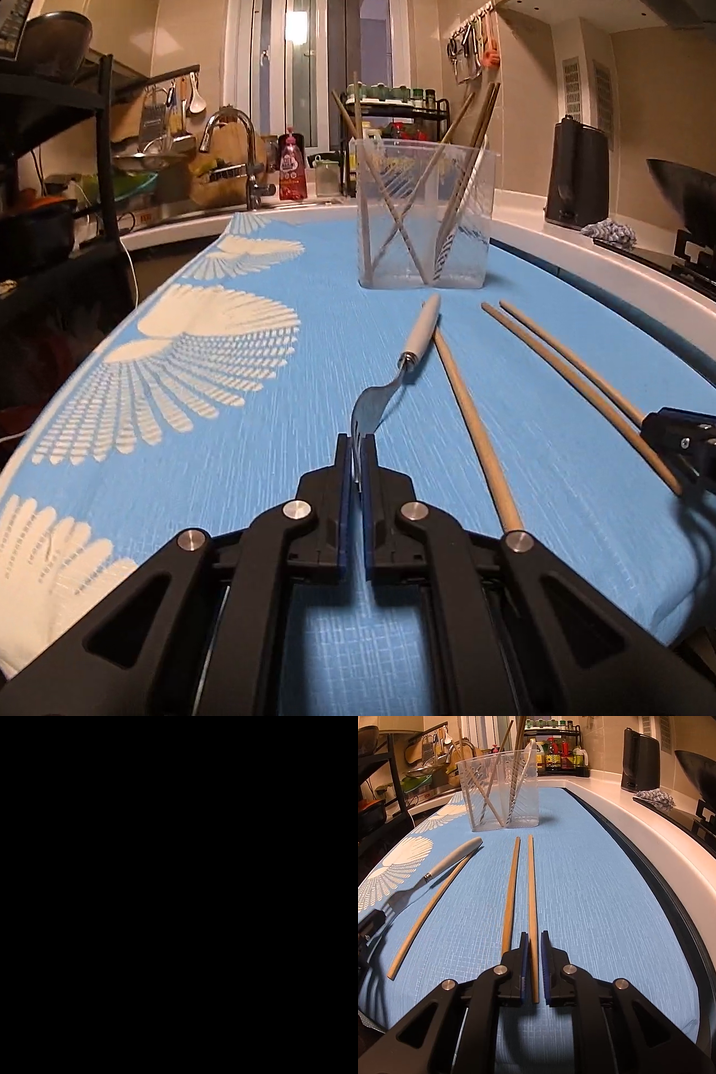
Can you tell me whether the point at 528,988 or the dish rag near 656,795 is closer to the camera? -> The point at 528,988 is in front.
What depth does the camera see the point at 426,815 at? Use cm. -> Roughly 66.2 cm.
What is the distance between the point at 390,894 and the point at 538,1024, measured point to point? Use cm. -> roughly 26.2 cm
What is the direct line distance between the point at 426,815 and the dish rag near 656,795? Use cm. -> Roughly 98.9 cm in a straight line.
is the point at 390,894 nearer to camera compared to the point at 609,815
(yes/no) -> Yes
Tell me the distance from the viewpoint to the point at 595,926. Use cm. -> About 13.6 cm from the camera.
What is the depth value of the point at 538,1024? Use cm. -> Maybe 8.2 cm.
